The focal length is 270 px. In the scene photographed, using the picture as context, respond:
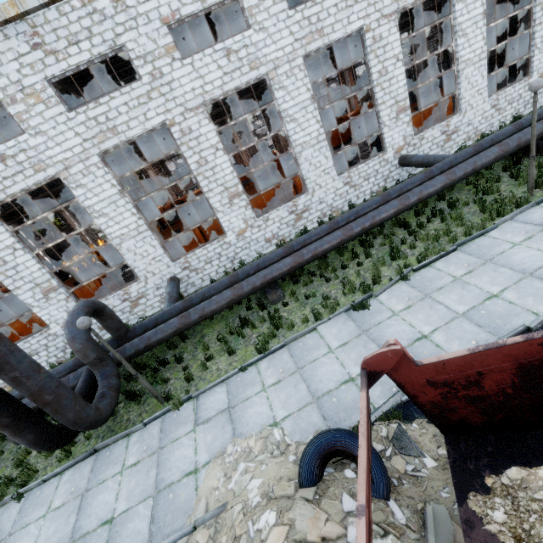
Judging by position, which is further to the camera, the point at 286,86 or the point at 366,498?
the point at 286,86

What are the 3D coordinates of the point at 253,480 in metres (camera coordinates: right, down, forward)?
(-0.33, 3.82, 4.95)

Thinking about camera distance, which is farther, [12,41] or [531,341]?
[12,41]

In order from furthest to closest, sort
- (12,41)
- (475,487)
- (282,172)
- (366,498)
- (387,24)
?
(282,172)
(387,24)
(12,41)
(475,487)
(366,498)

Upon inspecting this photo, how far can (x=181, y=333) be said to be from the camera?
1023 cm

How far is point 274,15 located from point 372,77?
4.89 m

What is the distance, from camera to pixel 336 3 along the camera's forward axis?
1066cm

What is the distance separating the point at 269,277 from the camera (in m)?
9.38

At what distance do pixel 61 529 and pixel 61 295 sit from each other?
8757 millimetres

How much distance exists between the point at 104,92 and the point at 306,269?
19697 mm

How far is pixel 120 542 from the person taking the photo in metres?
5.34

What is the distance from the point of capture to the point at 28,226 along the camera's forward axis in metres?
26.0

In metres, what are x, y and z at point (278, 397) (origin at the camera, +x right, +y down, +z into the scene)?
(0.18, 3.08, 6.63)

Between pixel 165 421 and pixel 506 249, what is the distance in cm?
1057

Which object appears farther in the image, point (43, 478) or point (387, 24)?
point (387, 24)

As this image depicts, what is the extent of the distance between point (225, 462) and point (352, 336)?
4188 mm

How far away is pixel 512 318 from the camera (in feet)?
19.3

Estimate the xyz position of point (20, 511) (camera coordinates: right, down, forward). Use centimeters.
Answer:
(-642, 614, 695)

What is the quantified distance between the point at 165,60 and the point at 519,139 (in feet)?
44.1

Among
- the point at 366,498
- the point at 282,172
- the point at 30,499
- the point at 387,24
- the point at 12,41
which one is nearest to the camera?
the point at 366,498

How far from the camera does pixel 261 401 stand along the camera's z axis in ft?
22.1

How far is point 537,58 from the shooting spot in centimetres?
1395

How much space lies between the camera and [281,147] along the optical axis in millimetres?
29594
